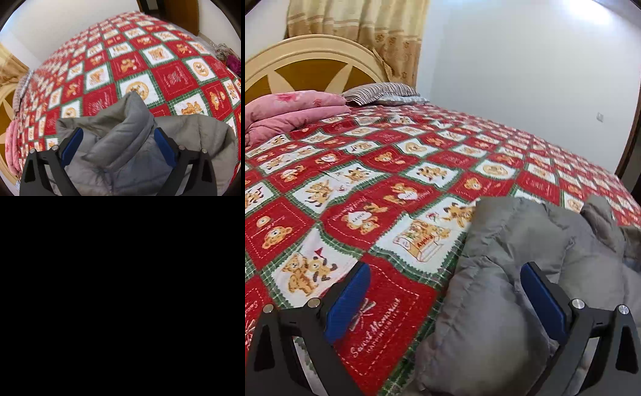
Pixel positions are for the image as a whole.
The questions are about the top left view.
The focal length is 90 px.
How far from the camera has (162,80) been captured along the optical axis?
172 millimetres

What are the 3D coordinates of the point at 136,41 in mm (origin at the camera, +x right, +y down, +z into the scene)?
(63, -213, 266)

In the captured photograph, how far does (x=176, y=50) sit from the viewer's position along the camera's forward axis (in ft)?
0.635

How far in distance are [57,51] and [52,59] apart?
7.12 inches

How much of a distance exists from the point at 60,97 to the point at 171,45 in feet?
1.318

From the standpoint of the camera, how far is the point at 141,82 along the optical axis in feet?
0.617

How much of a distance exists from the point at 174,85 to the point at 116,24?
56.4 cm

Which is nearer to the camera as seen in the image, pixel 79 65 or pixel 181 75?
pixel 181 75

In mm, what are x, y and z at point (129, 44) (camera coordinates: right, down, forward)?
(37, -194, 267)

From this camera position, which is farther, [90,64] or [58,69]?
[58,69]

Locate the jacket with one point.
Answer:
[128, 120]

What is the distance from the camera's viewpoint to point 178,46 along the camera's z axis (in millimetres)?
198

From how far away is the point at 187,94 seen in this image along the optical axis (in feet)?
0.466

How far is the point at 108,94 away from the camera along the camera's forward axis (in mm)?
206

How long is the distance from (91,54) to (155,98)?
301 millimetres

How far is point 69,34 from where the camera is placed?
98.7 centimetres

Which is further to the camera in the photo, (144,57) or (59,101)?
(59,101)

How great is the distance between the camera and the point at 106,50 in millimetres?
296
